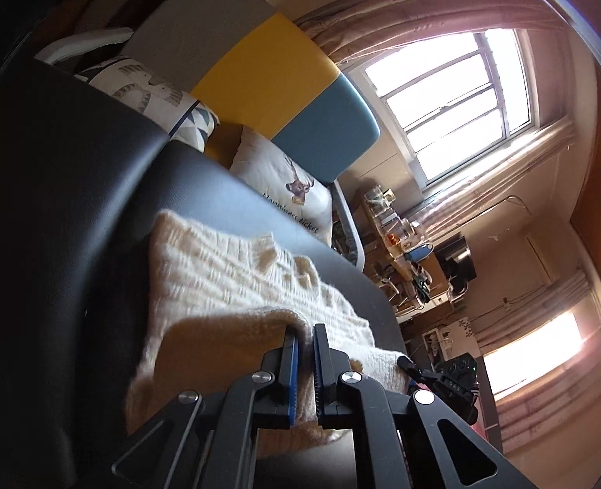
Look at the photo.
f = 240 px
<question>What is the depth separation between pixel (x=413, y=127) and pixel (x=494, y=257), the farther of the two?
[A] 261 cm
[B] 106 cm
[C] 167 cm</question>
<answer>B</answer>
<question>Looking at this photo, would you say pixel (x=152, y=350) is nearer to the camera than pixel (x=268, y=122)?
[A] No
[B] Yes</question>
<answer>B</answer>
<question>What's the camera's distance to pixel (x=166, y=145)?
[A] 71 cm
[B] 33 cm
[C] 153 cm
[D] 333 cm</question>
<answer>B</answer>
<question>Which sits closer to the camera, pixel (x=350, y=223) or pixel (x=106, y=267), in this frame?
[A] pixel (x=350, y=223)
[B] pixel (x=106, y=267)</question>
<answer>B</answer>
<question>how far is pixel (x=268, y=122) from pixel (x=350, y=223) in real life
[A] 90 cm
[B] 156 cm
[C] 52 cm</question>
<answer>C</answer>
